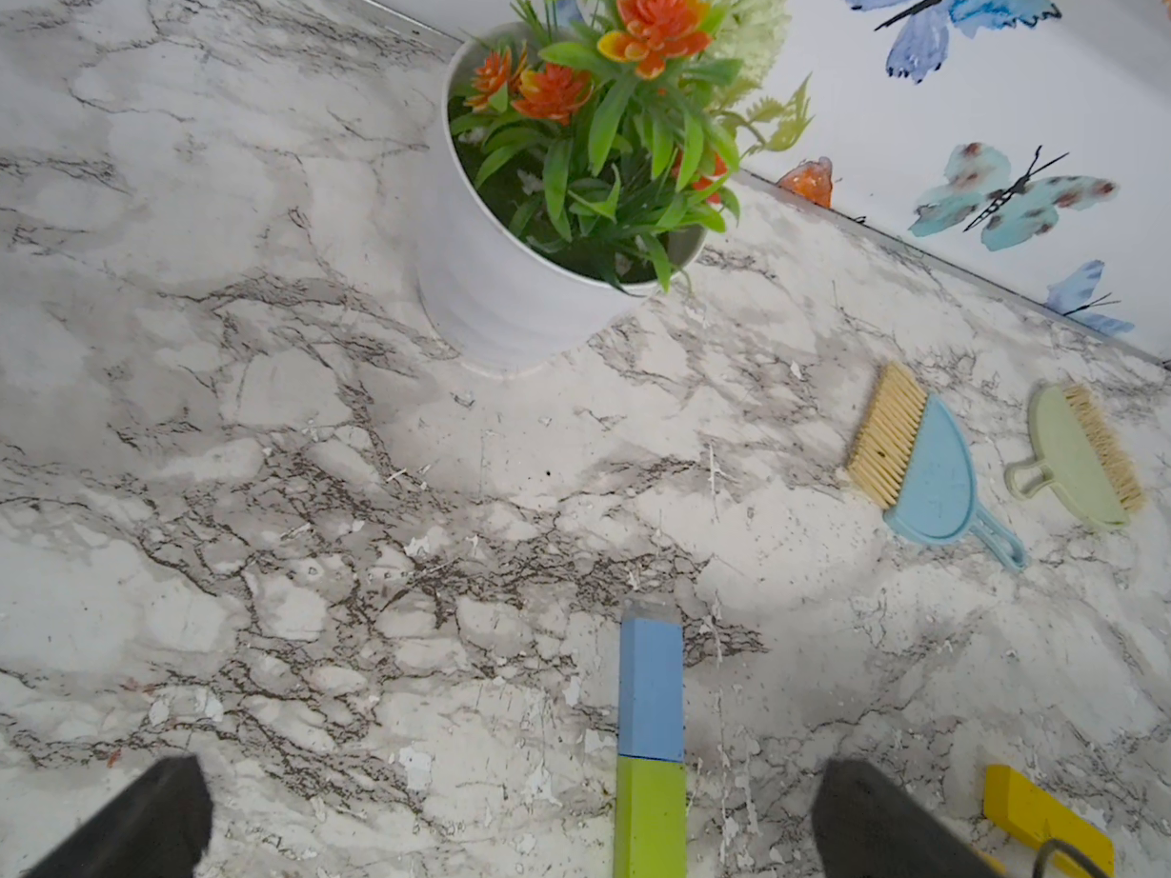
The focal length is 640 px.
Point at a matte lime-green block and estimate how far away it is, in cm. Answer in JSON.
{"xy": [654, 781], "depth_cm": 30.0}
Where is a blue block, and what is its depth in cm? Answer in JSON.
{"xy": [647, 638], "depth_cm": 32.3}
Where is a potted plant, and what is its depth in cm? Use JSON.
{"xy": [603, 114], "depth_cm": 19.2}
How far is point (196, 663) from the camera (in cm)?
26.3
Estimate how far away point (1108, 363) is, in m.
0.611
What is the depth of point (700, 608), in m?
0.357
